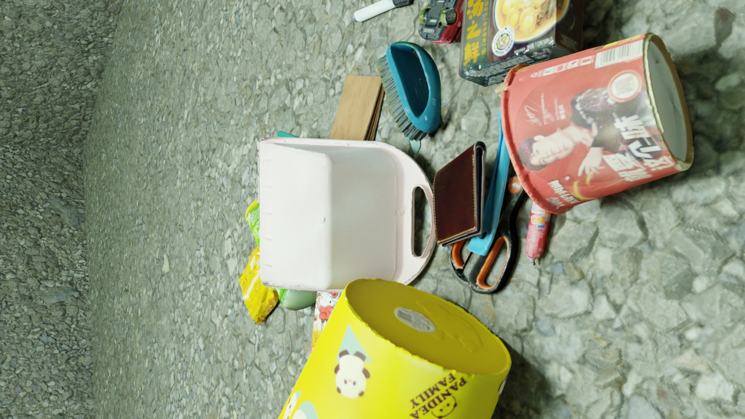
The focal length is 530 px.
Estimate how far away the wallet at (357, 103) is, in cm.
81.5
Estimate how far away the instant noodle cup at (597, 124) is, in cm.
43.7
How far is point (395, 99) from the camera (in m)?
0.732
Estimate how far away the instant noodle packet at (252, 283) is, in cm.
99.5
